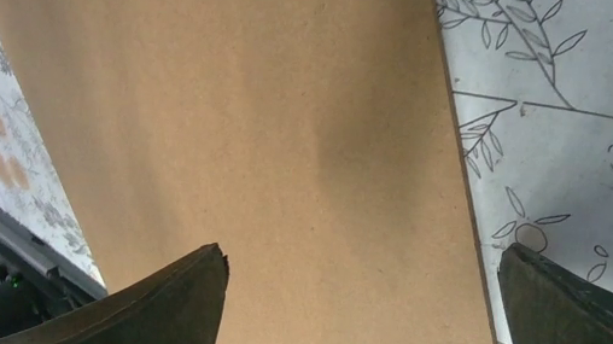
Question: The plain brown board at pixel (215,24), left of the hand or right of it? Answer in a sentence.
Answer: To reach the plain brown board, the hand has to go left.

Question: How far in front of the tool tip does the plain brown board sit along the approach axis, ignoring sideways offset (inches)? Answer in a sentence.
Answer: Measured along the approach axis, the fingertips are short of the plain brown board by 3.5 inches.

